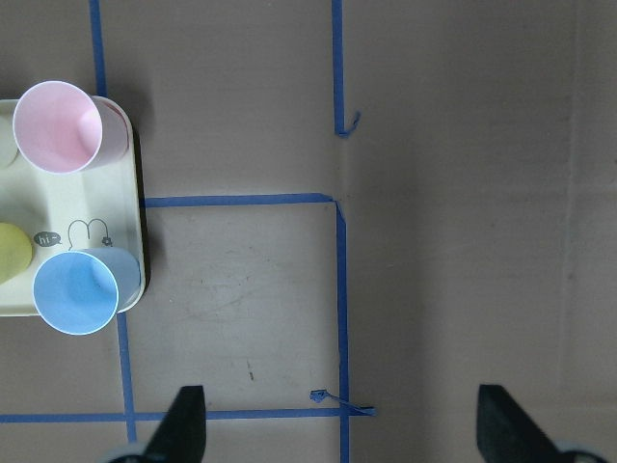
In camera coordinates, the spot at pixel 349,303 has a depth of 0.484 m.
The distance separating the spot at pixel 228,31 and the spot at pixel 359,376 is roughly 0.388 m.
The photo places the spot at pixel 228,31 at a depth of 0.446 m.
